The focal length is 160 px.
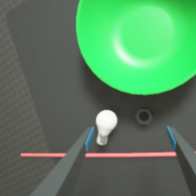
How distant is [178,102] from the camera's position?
0.589ft

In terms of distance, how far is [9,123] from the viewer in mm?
294

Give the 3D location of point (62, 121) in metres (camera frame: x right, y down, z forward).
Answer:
(-0.047, 0.035, 0.252)

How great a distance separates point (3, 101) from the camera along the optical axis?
295mm

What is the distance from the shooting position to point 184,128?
0.18m

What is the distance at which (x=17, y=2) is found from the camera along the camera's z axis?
0.869 ft

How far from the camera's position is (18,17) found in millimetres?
266

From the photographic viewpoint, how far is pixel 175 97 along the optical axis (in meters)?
0.18

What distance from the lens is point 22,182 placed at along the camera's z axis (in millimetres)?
295

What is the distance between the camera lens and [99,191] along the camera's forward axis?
23.8cm
